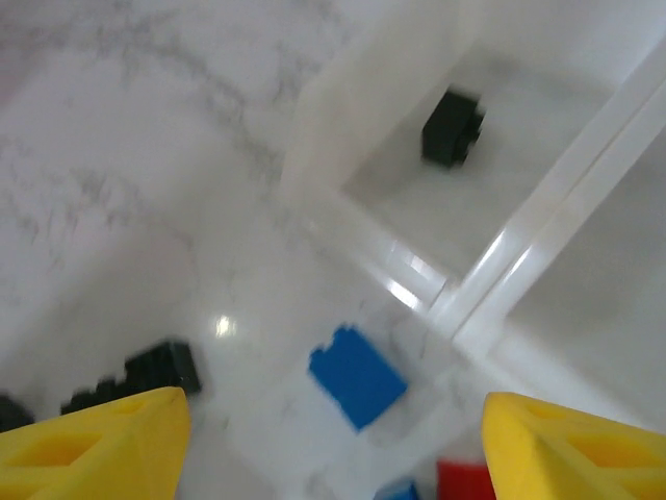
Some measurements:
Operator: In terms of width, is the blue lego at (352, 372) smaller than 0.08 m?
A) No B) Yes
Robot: B
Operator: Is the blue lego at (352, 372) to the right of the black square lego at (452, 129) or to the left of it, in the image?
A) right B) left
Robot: B
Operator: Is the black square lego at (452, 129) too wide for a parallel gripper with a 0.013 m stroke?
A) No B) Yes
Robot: B
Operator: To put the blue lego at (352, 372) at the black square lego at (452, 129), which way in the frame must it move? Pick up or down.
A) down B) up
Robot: B
